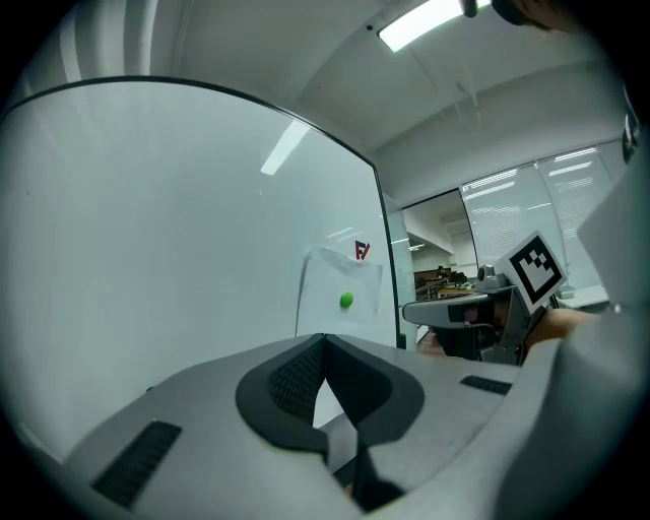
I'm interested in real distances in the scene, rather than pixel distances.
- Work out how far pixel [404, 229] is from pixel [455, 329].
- 2.510 m.
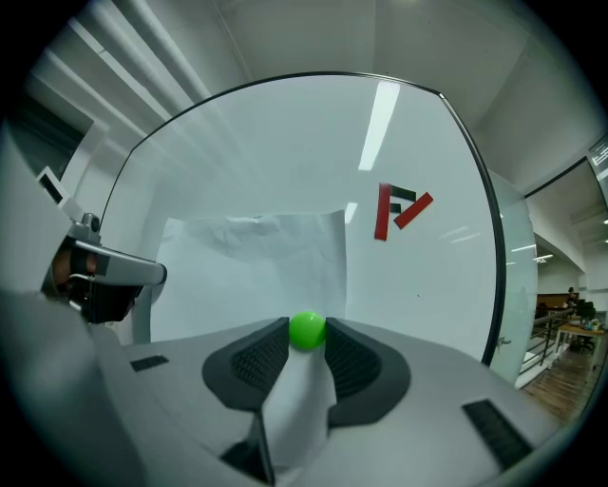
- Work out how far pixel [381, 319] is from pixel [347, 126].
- 0.210 m.
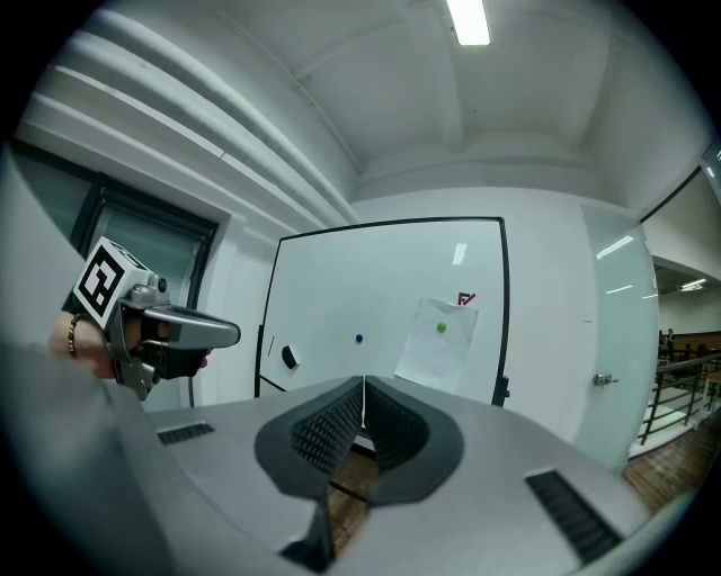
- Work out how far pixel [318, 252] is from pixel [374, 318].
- 0.467 m.
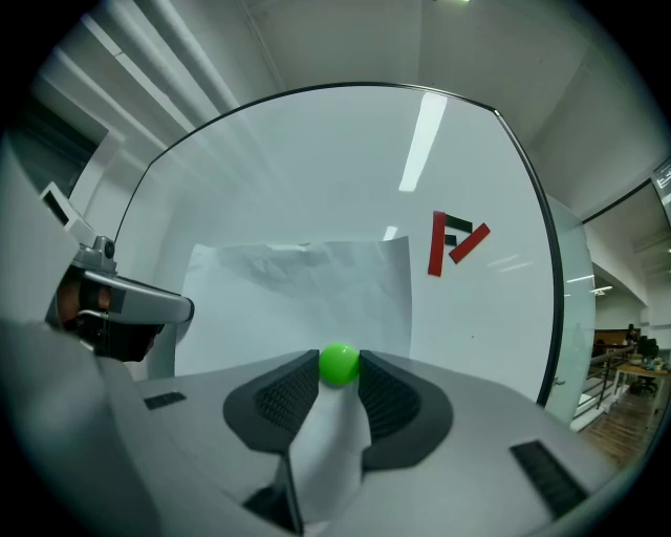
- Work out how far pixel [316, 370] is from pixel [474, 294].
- 0.133 m.
